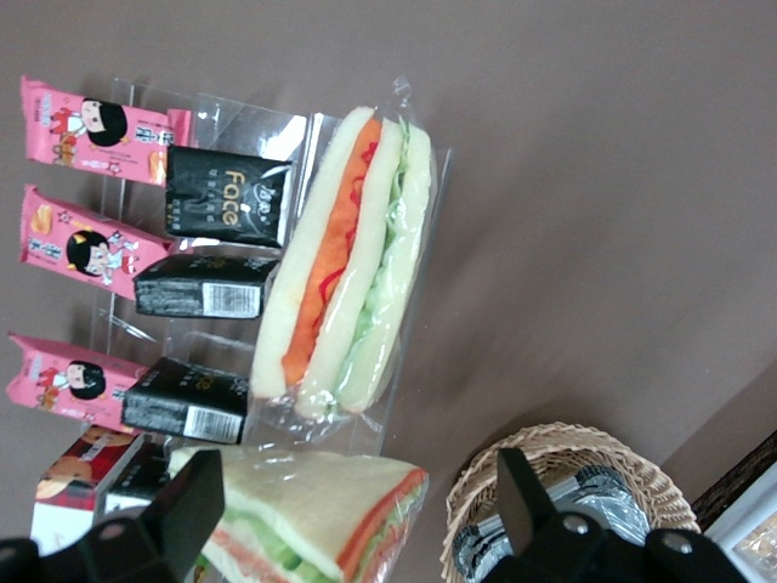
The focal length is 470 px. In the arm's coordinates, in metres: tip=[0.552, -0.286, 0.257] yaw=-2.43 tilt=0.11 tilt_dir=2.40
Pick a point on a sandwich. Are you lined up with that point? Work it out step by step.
Sandwich: pixel (349, 266)
Where the gripper would land: (379, 281)
Error right in the image ≈ -0.008 m
Error up in the image ≈ 0.054 m
Image right, in the arm's axes = (cos(yaw), sin(yaw)) = (cos(-2.43), sin(-2.43)) = (-0.757, -0.653)
Image up, in the arm's axes = (-sin(yaw), cos(yaw)) = (0.653, -0.757)
Move = error right × image right + error up × image up = -0.008 × (-0.757, -0.653) + 0.054 × (0.653, -0.757) = (0.041, -0.036) m
New position = tip + move = (0.552, -0.286) + (0.041, -0.036) = (0.593, -0.322) m
Distance to move = √(0.041² + (-0.036)²) = 0.055 m
Lined up (within 0.02 m)? 0.055 ≥ 0.02, so no
